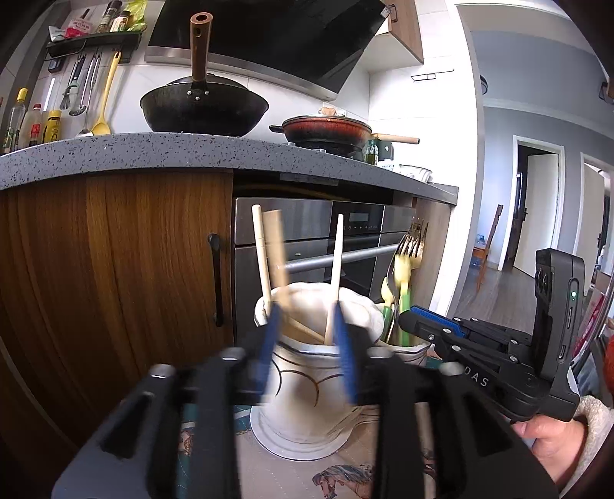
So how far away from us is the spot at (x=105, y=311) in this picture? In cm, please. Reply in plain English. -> Relative to the camera, the spot at (x=105, y=311) sits at a depth of 23.8 centimeters.
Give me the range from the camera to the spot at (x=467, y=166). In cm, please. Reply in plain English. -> From the lens, the spot at (x=467, y=166) is about 85.1 centimeters away.
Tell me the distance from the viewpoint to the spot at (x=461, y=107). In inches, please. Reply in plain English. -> The distance between the lens and the spot at (x=461, y=107) is 31.1 inches.
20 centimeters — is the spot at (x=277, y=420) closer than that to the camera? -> Yep.
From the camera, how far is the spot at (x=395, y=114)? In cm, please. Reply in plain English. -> The spot at (x=395, y=114) appears at a camera distance of 109.1 centimeters.
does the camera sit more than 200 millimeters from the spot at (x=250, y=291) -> Yep.
